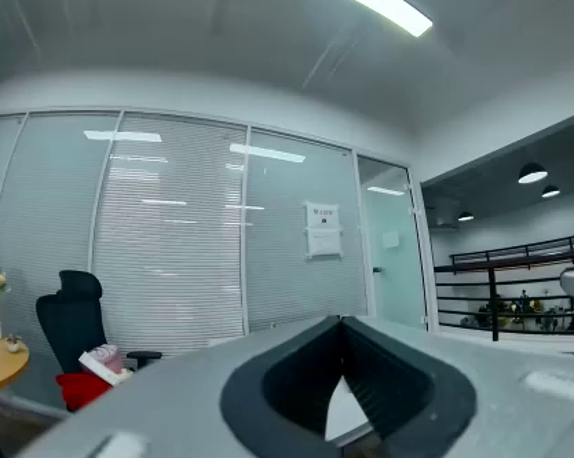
**Question:** camera to the point at 405,116 distance pls
Answer in m. Just the number.
**Answer:** 2.41

**Question:** Need depth of the point at 337,168 from the camera. Answer in m. Just the number.
**Answer:** 1.92

**Question:** distance from the point at 405,116 to the point at 337,168? Answer in m. Just the number.
**Answer:** 1.65

